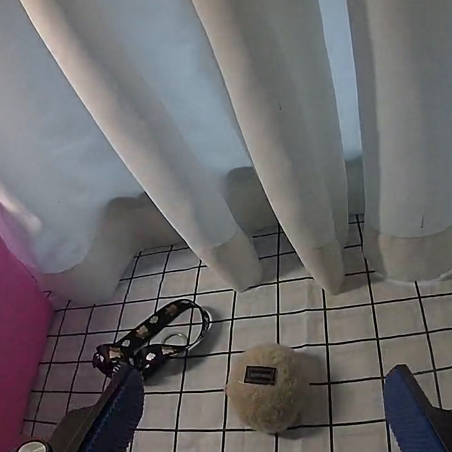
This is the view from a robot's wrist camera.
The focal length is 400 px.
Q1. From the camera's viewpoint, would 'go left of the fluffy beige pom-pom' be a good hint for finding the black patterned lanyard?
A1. yes

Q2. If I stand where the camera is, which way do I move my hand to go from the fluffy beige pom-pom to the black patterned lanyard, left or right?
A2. left

